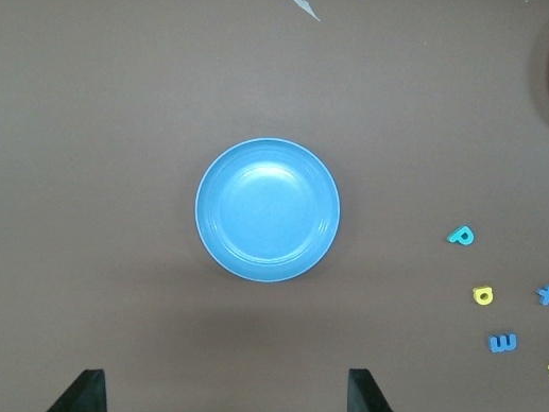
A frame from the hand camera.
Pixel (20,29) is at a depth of 56.0 centimeters.
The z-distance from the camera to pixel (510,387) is 61.4 centimeters.
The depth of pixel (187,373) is 60.1 centimeters.
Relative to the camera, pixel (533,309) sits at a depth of 60.6 centimeters.
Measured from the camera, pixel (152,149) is 57.7 centimeters away.
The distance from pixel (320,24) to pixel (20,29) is 41.4 centimeters.
